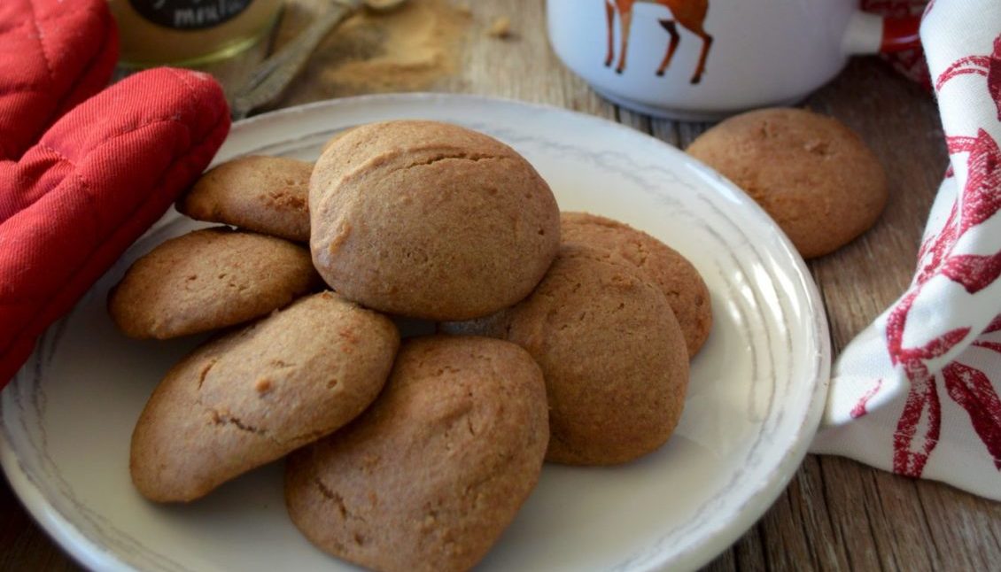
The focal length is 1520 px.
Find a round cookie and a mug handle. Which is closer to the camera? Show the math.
Round cookie: at (259, 396), depth ≈ 34.9 cm
Mug handle: at (880, 34), depth ≈ 51.3 cm
Depths: 34.9 < 51.3
Closer to the camera: round cookie
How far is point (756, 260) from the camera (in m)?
0.436
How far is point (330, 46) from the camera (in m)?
0.587
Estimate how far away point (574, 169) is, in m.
0.473
